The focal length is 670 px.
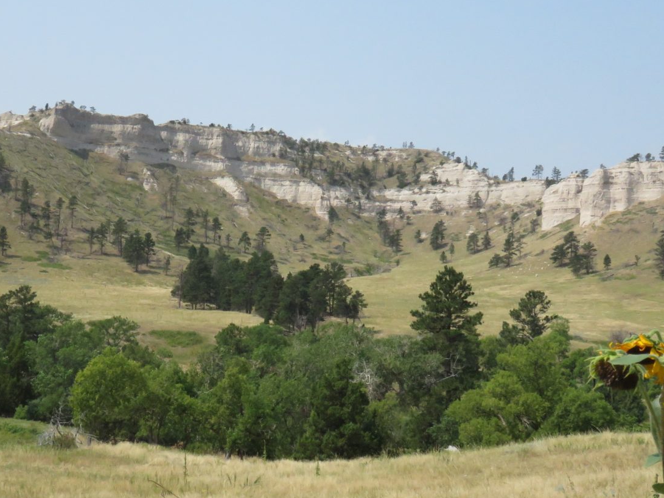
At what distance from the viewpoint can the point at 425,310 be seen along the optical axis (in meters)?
49.6

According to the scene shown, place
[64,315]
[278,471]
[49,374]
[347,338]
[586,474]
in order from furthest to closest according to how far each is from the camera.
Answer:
[64,315] → [347,338] → [49,374] → [278,471] → [586,474]

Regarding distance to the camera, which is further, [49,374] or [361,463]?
[49,374]

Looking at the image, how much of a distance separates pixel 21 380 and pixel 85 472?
3453cm

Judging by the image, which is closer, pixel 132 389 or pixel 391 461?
pixel 391 461

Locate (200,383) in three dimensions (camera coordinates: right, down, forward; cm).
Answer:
(-1037, 1060, 5147)

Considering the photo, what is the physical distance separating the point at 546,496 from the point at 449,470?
20.2ft

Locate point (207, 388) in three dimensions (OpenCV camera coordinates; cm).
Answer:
(-955, 1075, 5020)

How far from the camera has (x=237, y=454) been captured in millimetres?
39388

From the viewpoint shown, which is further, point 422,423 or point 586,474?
point 422,423

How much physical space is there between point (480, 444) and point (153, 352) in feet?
108

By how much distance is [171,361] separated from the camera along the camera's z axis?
5319 cm

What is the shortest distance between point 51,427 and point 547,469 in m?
23.5

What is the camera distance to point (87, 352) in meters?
50.2

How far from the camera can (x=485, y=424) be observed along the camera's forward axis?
1457 inches

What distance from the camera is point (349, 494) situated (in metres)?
13.8

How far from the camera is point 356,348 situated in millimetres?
54481

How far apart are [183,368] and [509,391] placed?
33.2 meters

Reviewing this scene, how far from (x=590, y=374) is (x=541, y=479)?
10.4 m

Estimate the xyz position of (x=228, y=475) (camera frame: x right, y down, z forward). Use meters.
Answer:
(-2.83, 6.19, 17.88)

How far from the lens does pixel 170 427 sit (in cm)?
4336

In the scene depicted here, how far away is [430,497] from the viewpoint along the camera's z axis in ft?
40.5

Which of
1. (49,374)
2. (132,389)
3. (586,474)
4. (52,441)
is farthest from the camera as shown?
(49,374)
